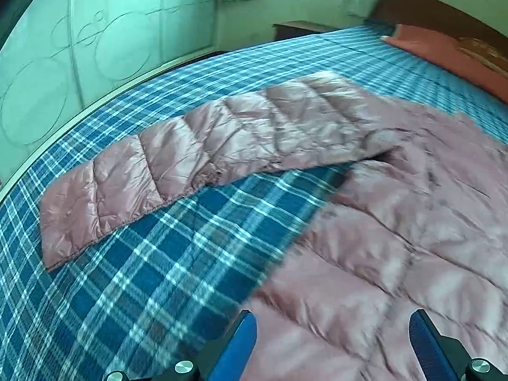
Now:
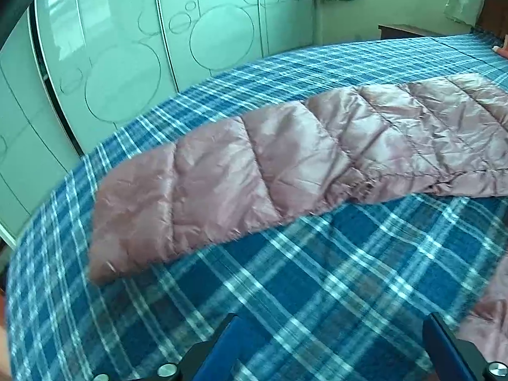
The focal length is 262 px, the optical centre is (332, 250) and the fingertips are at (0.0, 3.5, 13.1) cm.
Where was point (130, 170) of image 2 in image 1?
[64, 186]
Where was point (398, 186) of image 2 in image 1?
[240, 170]
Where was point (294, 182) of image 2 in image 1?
[172, 178]
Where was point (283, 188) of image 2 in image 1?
[165, 183]
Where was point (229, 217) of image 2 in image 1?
[133, 206]
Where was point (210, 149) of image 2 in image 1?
[118, 163]
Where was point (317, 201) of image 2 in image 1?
[186, 188]
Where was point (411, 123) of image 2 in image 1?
[259, 122]
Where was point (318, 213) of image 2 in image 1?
[187, 196]
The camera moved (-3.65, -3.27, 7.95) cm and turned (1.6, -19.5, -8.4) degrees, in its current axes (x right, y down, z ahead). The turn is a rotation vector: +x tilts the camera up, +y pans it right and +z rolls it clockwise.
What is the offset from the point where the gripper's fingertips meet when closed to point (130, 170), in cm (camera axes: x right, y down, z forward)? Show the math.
Match in image 1: (64, 186)
Lens distortion: too large to triangulate
Estimated depth ≈ 15.4 cm
Right of the camera ≈ -15.9 cm
Down from the camera ≈ -6.3 cm
Offset = (right, down, depth) - fingertips = (-15.9, -6.3, 15.4) - (0.0, 3.5, 13.1) = (-15.9, -9.8, 2.3) cm
Is that point where the fingertips would close? no
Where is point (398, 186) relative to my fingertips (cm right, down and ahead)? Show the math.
Match in image 1: (240, 170)
Lens distortion: too large to triangulate
Estimated depth ≈ 16.2 cm
Right of the camera ≈ 4.3 cm
Down from the camera ≈ -4.2 cm
Offset = (right, down, depth) - fingertips = (4.3, -4.2, 16.2) - (0.0, 3.5, 13.1) = (4.3, -7.7, 3.1) cm
Is that point where the fingertips would close? no
